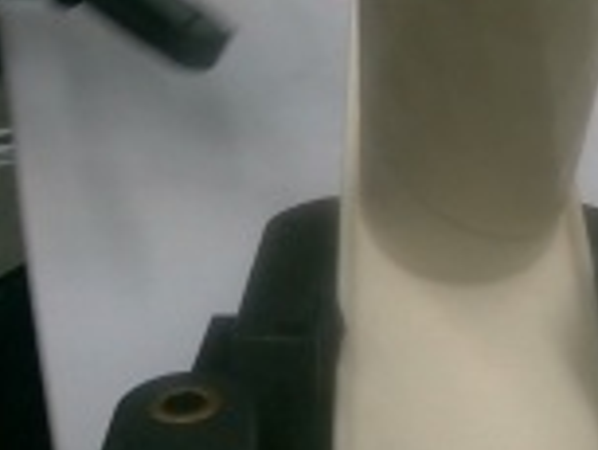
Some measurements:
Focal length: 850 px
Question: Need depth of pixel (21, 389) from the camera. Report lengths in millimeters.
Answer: Its depth is about 300 millimeters.

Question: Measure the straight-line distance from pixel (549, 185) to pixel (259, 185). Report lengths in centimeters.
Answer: Approximately 21.3 centimeters.

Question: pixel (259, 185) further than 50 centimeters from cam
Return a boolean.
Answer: False

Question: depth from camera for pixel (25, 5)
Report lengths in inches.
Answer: Estimated at 14.7 inches.

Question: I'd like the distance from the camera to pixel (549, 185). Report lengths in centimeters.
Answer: Looks like 8.9 centimeters.

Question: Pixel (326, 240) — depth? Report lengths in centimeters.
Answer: It's roughly 9.8 centimeters from the lens.

